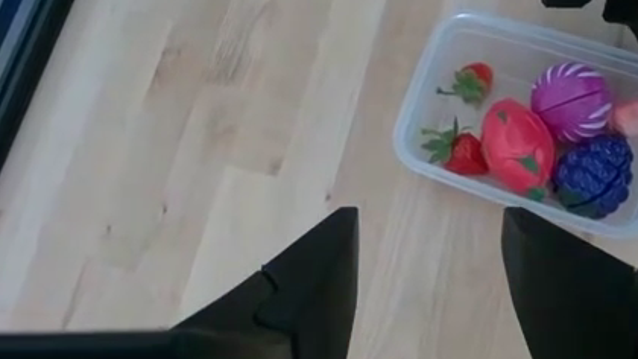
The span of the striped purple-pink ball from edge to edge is 1.8 inches.
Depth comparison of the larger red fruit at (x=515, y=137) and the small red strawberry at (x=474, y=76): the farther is the small red strawberry.
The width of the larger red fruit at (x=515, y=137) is 2.4 inches.
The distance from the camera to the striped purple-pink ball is 12.8 inches.
